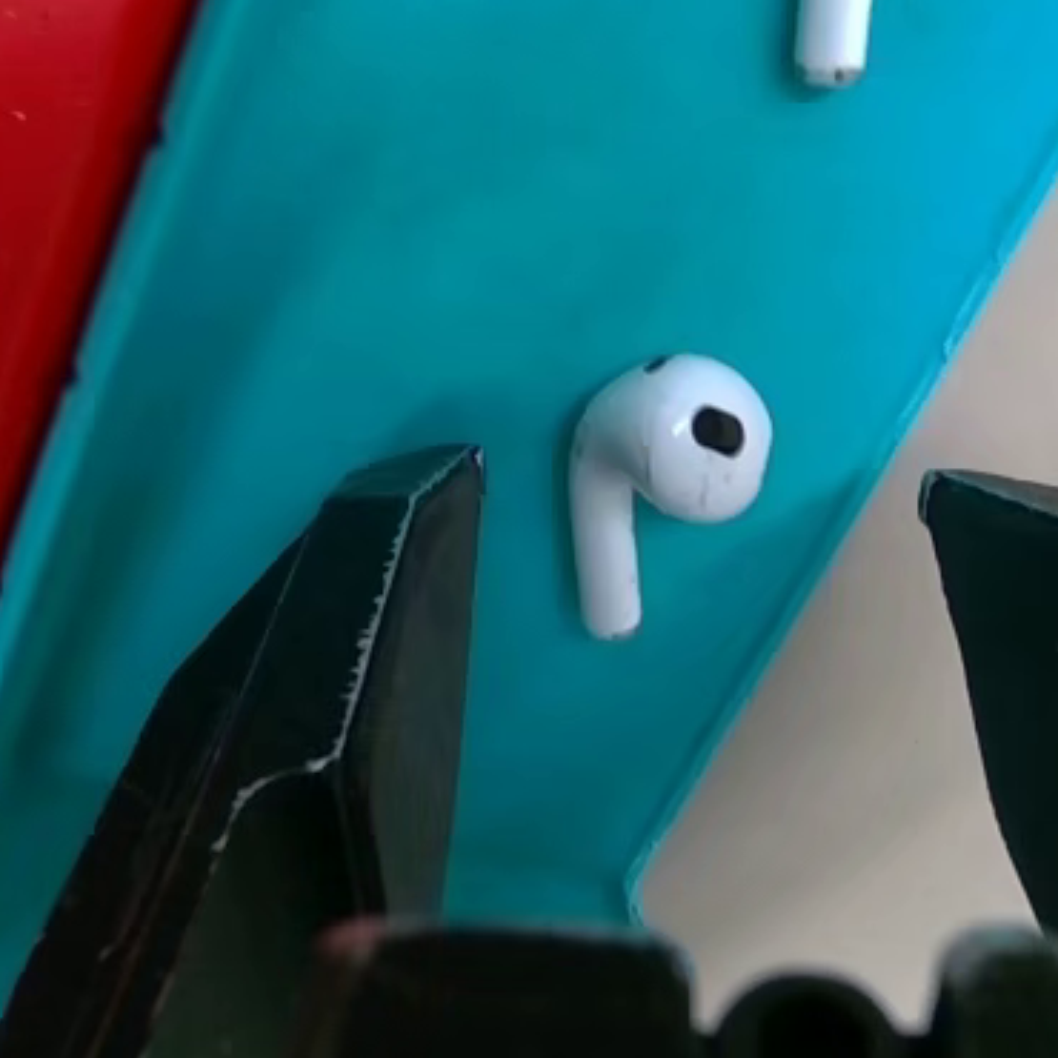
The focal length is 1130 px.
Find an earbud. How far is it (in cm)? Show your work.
Position in the image: (679, 430)
Edges: (576, 555), (739, 376)
Apparent size = √((739 − 576)² + (555 − 376)²) = 242 px
True size ≈ 2.3 cm
Depth = focal length × true size ÷ apparent size = 1130 × 2.3 ÷ 242 = 10.7 cm
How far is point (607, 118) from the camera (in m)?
0.100
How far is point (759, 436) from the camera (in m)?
0.105
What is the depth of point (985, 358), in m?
0.118
